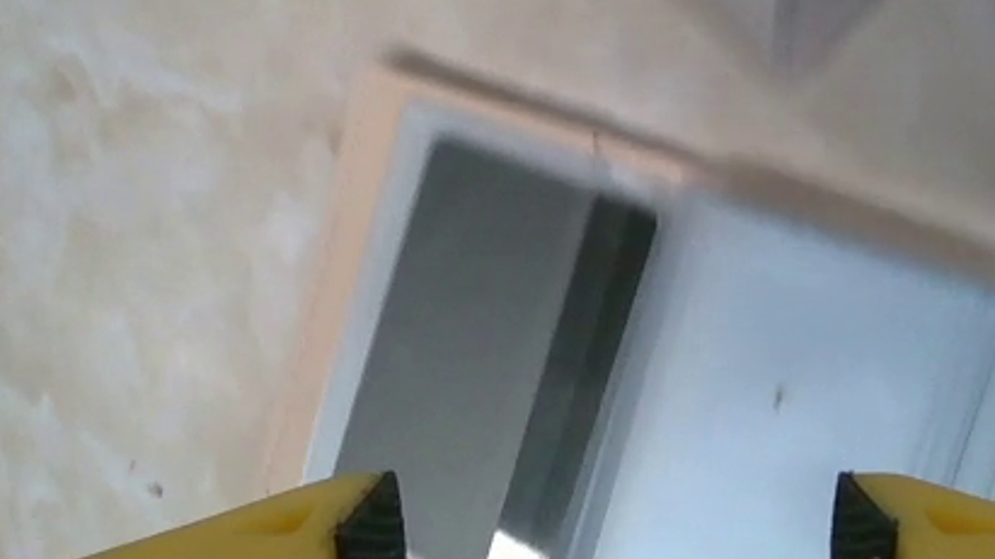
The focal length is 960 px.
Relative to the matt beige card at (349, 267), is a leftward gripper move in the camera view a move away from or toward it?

toward

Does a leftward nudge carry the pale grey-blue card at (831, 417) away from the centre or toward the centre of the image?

toward the centre

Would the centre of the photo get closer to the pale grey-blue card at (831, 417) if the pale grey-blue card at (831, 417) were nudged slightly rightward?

no

